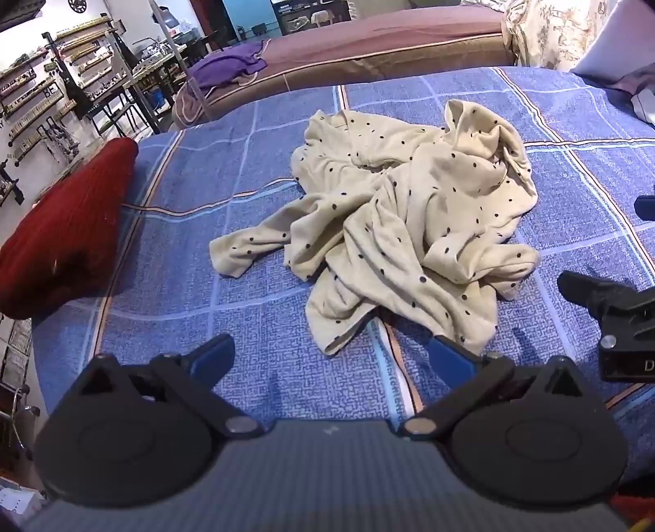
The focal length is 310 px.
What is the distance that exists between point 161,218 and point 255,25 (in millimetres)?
5028

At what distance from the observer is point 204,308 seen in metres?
0.284

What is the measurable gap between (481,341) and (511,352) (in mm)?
41

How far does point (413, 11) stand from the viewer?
0.988 meters

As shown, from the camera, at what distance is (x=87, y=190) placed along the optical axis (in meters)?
0.261

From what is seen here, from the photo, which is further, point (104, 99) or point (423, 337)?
point (104, 99)

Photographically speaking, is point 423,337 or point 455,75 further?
point 455,75

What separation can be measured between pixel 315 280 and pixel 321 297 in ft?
0.081

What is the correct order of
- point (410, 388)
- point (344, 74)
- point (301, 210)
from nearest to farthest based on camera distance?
point (410, 388) → point (301, 210) → point (344, 74)

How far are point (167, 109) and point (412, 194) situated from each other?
3641mm

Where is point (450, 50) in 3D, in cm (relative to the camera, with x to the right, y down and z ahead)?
(38.6, -68.5, 74.6)

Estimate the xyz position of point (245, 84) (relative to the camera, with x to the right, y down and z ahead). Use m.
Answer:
(-0.253, -0.531, 0.771)

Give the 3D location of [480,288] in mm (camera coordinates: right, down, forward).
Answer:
(118, 20, 219)

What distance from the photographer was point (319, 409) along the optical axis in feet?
0.648

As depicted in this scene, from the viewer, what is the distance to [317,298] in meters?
0.242

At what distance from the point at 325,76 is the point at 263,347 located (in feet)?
2.697

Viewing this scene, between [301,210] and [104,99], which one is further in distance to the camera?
[104,99]

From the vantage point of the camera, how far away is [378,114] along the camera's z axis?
390 mm

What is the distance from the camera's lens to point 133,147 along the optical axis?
0.367 m

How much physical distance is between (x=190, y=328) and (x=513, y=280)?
11.51 inches

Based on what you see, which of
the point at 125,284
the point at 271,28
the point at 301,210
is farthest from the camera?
the point at 271,28

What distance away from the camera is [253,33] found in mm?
3757

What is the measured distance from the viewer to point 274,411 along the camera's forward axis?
0.204 metres
